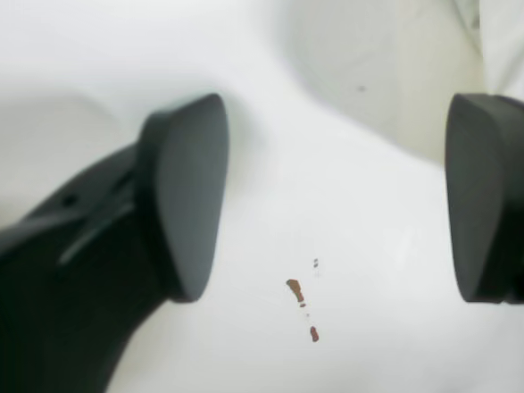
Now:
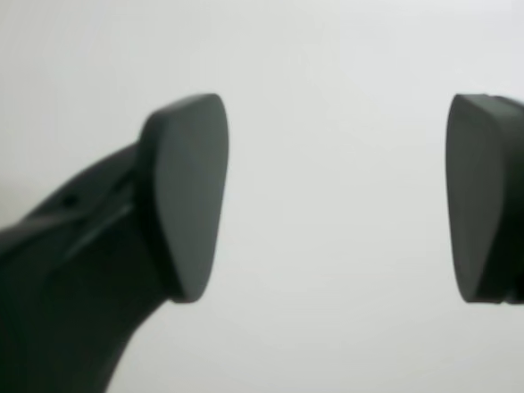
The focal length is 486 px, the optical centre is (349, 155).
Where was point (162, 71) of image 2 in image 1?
out of view
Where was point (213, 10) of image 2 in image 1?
out of view
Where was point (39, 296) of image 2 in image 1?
on the gripper
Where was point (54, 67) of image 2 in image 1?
out of view
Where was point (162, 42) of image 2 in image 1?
out of view
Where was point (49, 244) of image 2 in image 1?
on the gripper
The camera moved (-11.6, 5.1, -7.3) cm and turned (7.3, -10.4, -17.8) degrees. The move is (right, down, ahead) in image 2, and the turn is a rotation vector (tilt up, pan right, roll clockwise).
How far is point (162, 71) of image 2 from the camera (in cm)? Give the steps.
In image 1: out of view, so can't triangulate
Depth by eye ≈ 21.8 cm
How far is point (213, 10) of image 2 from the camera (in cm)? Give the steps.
In image 1: out of view, so can't triangulate
Depth by eye ≈ 22.5 cm
